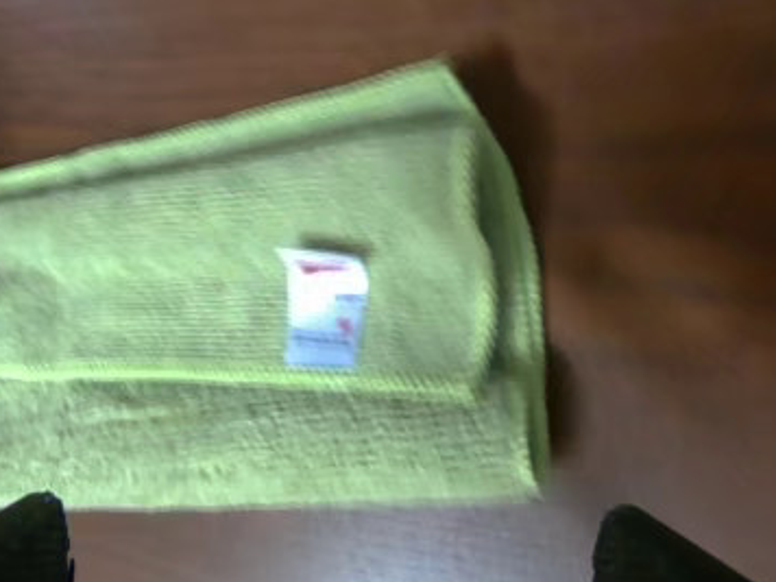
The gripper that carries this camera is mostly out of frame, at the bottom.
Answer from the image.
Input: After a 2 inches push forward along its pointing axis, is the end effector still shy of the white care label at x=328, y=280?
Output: Yes
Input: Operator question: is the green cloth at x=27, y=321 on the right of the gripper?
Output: No
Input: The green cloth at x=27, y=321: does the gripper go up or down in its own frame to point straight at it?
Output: Down
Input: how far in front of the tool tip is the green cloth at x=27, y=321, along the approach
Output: 140 millimeters
